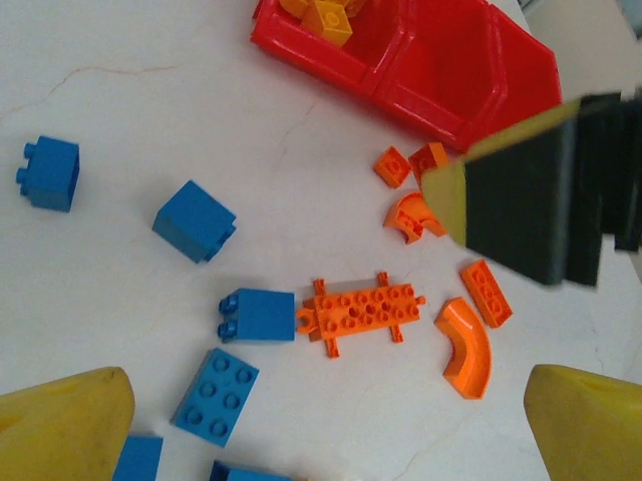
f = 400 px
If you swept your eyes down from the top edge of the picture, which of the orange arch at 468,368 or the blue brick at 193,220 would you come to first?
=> the blue brick
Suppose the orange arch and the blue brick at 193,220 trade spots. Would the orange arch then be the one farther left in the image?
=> yes
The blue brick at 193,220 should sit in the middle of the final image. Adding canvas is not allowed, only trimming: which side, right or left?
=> right
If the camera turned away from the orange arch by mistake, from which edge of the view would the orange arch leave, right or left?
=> right
